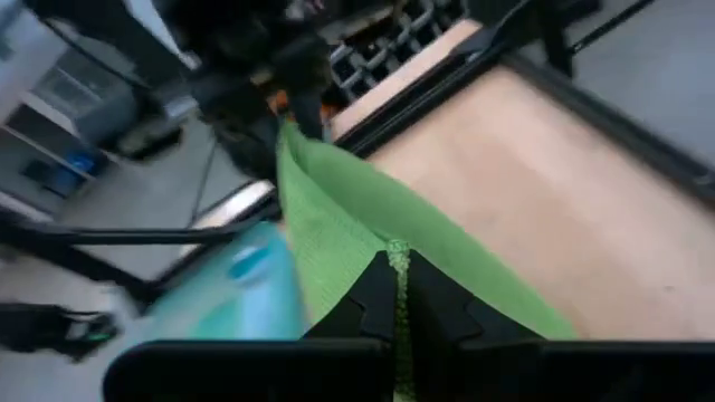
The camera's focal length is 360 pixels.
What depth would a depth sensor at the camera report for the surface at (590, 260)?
It's roughly 28.1 cm from the lens.
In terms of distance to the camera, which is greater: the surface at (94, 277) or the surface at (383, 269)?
The surface at (94, 277), I'd say.
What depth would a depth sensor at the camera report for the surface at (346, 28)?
Approximately 20.6 cm.
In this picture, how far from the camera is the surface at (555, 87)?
Roughly 39.3 cm from the viewpoint.
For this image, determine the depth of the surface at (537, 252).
I'd estimate 31.1 cm.
